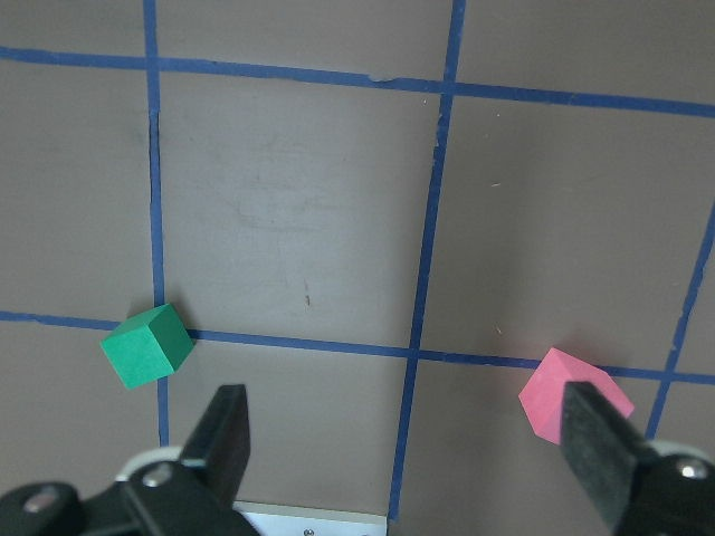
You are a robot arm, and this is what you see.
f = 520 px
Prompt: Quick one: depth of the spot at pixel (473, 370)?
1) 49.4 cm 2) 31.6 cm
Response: 1

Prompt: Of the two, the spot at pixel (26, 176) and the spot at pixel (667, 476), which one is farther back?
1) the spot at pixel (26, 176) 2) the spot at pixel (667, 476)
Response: 1

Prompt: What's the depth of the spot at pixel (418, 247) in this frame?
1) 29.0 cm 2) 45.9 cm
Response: 2

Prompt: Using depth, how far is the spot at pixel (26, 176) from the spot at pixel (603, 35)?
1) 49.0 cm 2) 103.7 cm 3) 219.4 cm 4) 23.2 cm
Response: 1

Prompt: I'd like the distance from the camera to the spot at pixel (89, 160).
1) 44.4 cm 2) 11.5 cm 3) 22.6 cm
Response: 1

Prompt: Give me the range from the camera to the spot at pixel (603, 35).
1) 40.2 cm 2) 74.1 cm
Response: 1

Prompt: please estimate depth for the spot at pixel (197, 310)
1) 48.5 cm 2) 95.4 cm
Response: 1

